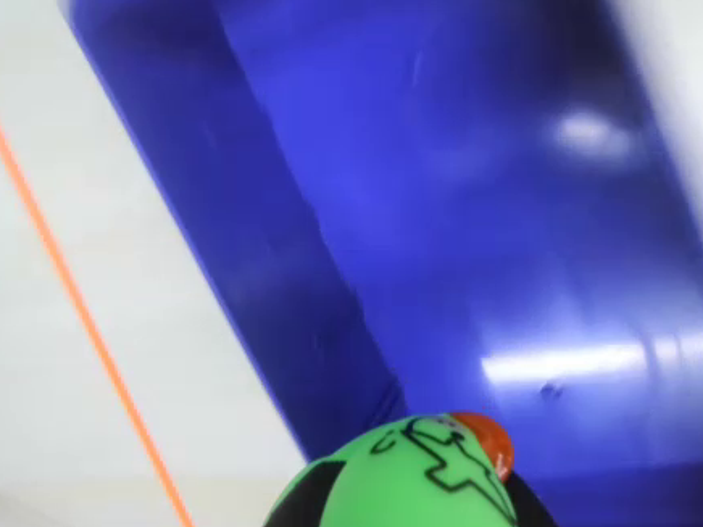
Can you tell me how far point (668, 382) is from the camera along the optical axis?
166 mm

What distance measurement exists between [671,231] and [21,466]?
32.1cm

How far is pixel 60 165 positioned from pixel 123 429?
12.1 centimetres

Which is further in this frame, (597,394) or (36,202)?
(36,202)

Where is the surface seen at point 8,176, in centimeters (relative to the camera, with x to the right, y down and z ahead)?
(-15.5, -3.9, 26.5)

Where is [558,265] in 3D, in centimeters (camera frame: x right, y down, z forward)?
(6.5, 0.1, 17.4)

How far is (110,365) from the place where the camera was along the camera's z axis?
0.845 feet

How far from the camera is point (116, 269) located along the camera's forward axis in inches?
9.77

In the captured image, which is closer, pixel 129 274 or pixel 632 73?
pixel 632 73

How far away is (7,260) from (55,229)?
3.7 centimetres

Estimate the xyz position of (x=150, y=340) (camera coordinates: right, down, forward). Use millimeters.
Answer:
(-88, 34, 246)

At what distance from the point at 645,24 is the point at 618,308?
0.261 feet

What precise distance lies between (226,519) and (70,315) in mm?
118

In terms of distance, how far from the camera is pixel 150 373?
24.9 centimetres

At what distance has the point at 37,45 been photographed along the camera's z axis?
0.246 metres

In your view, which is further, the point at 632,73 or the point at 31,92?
the point at 31,92

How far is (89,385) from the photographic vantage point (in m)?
0.265

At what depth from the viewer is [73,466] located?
0.914 ft

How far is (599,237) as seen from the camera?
0.554ft

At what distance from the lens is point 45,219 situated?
0.853ft

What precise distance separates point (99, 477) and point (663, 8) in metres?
0.295
